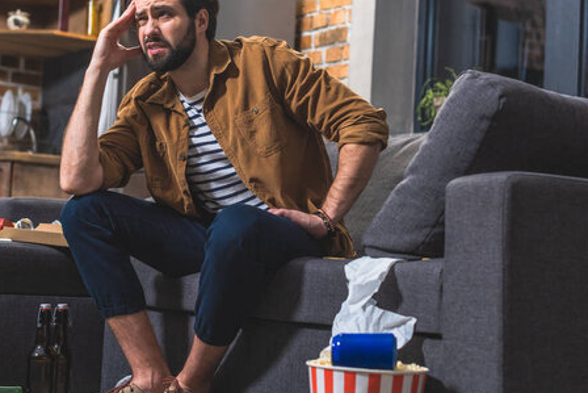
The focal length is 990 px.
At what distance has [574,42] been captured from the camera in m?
3.74

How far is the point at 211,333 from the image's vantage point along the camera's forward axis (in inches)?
83.9

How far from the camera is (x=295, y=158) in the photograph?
8.09 feet

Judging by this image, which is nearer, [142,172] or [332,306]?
[332,306]

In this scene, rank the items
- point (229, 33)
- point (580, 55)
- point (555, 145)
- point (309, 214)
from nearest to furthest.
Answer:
point (555, 145)
point (309, 214)
point (580, 55)
point (229, 33)

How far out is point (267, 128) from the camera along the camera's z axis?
245cm

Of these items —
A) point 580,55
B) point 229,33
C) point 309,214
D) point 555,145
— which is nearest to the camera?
point 555,145

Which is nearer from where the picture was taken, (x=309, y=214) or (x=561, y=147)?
(x=561, y=147)

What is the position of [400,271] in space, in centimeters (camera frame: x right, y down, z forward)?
(20, 14, 185)

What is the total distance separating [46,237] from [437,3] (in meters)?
2.51

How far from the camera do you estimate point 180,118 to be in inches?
100.0

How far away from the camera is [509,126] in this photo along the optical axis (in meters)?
1.73

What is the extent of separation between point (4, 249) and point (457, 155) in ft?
4.55

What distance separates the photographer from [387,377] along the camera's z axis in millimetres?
1641

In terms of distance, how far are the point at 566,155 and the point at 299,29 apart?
10.4ft

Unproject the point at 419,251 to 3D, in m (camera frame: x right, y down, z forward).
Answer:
(0.24, 0.11, 1.93)

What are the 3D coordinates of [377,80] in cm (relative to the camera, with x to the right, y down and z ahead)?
(37, -51, 435)

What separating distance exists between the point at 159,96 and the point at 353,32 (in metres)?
2.03

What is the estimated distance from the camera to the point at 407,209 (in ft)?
6.31

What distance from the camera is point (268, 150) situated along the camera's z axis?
244 centimetres

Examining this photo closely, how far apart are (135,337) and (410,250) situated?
29.2 inches

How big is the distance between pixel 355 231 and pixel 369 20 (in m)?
1.80
